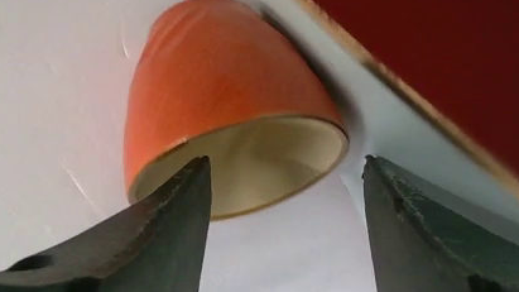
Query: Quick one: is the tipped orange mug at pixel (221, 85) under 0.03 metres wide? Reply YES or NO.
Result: NO
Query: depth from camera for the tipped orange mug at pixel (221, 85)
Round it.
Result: 13 centimetres
